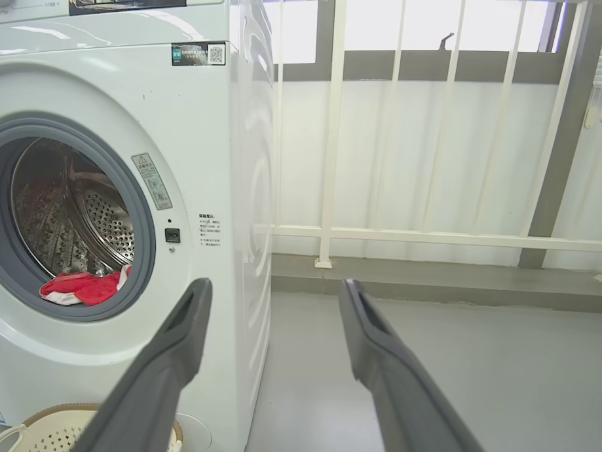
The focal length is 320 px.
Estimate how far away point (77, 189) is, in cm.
82.0
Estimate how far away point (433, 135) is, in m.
1.133
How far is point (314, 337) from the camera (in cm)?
95.5
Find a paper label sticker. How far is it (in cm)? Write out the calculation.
Pixel: (141, 159)
Opposite edges: (139, 154), (166, 208)
Span in the image = sqrt((166 - 139)^2 + (208 - 154)^2) = 60 px
True span ≈ 8.0 cm
Depth = focal length * true span / span in the image = 320 * 8.0 / 60 = 42.7 cm
